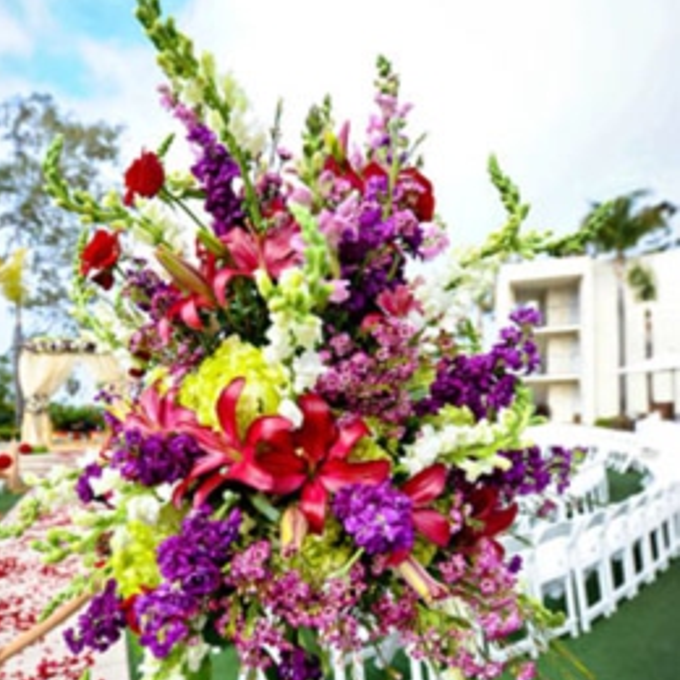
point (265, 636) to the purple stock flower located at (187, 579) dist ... 11 centimetres
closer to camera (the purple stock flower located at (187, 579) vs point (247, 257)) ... the purple stock flower located at (187, 579)
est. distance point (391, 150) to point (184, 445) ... 47 centimetres
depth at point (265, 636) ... 68 centimetres
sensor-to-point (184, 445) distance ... 72 centimetres
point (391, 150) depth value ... 81 centimetres
